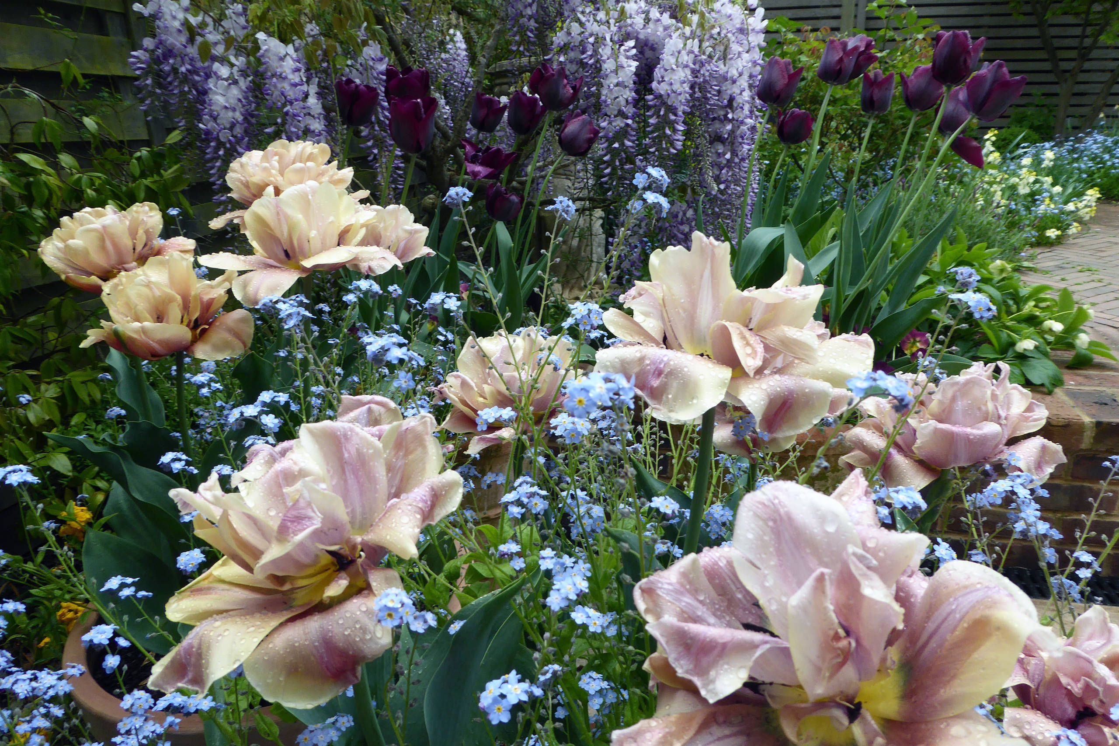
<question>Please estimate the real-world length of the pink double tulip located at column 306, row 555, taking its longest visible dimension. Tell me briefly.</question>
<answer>close to 0.127 metres</answer>
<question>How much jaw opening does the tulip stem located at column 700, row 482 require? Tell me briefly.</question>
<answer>About 0.007 metres, judging by the image.</answer>
